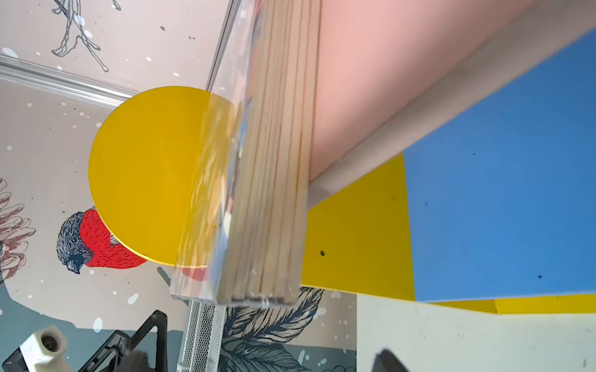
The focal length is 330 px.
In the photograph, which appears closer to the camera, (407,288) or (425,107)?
(425,107)

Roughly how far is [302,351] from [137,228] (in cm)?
58.3

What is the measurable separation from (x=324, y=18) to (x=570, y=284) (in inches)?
11.20

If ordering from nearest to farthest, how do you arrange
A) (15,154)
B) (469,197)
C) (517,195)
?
(517,195), (469,197), (15,154)

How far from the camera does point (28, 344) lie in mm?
306

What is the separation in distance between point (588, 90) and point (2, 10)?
845 millimetres

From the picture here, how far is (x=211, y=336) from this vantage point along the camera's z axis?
66.0 centimetres

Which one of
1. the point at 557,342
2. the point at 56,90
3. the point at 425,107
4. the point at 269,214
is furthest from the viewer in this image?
the point at 56,90

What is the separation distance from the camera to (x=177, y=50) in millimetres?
628

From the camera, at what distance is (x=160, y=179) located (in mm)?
349

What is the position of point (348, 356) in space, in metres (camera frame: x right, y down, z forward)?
(0.114, 0.377, 0.825)

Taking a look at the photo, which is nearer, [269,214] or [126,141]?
[269,214]

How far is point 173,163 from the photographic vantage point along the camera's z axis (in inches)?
14.18

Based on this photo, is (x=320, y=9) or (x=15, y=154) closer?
(x=320, y=9)

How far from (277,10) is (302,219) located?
8.3 cm

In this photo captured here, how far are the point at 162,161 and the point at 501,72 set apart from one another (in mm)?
345

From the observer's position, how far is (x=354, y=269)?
0.41 metres

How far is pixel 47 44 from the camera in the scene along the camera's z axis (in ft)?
2.03

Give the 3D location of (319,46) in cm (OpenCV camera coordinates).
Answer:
(0.8, -5.5, 14.1)

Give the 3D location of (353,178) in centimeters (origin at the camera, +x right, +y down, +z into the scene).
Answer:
(1.8, -0.3, 11.8)

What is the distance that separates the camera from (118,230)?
0.32 m

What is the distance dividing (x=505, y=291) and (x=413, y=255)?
0.12 meters

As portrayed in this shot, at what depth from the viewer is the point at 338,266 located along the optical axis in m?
0.40
